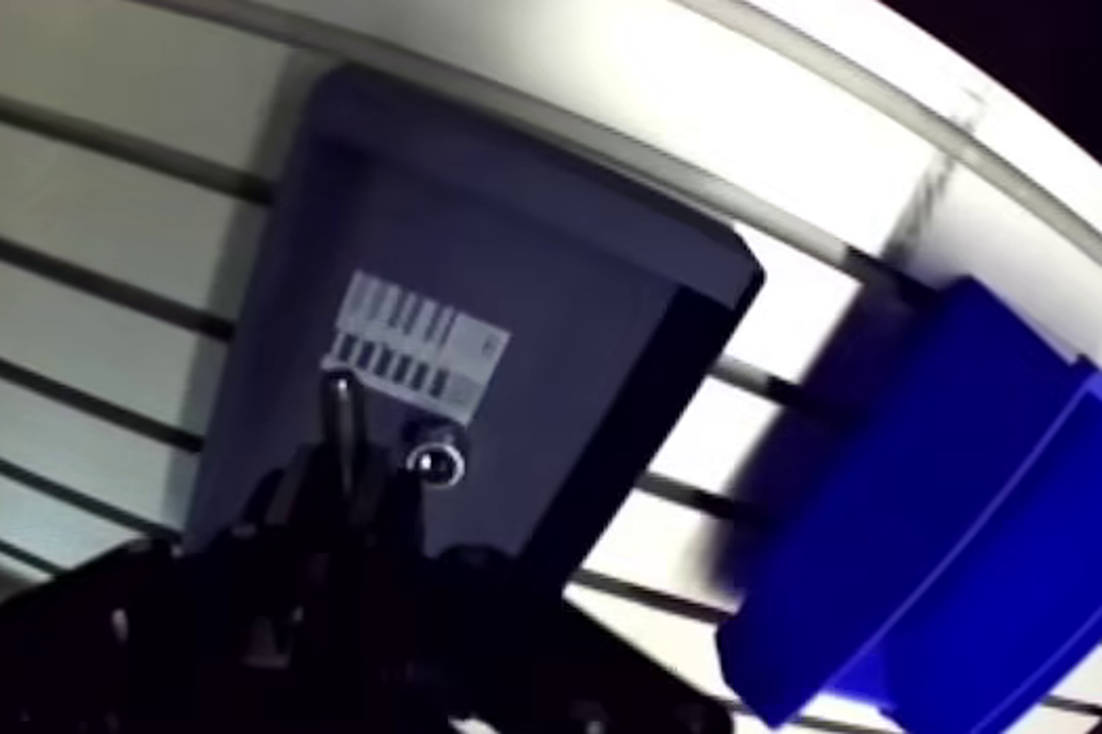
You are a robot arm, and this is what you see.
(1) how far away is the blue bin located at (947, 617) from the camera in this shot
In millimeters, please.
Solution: 280 mm
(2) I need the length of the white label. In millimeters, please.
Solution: 51 mm
